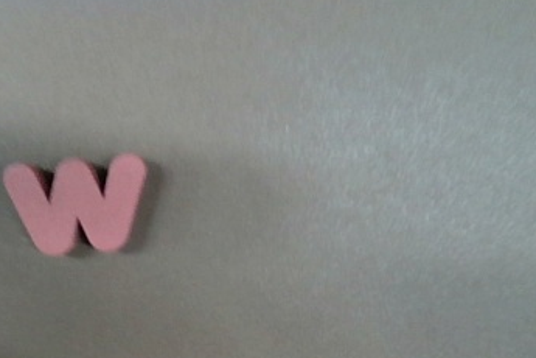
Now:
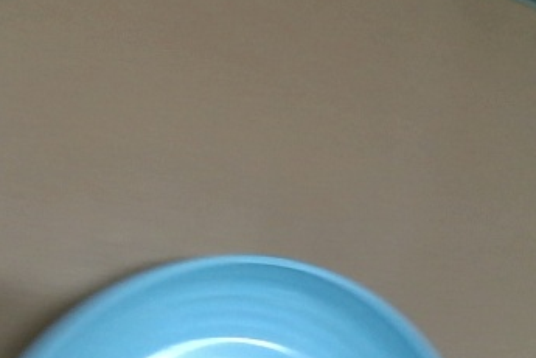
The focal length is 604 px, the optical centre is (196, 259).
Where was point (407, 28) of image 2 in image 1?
out of view
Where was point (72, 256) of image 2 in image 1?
out of view
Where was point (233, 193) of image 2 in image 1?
out of view
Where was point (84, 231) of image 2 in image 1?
out of view
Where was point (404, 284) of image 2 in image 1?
out of view
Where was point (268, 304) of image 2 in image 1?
out of view
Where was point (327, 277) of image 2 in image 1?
out of view
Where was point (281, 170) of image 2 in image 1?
out of view
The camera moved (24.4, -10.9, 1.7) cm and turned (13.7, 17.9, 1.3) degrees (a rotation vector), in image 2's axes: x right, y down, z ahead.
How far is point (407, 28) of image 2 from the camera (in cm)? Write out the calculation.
Same point in image 1: out of view, so can't triangulate
Depth ≈ 28.1 cm
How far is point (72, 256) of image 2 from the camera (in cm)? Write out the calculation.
Same point in image 1: out of view, so can't triangulate
Depth ≈ 22.5 cm
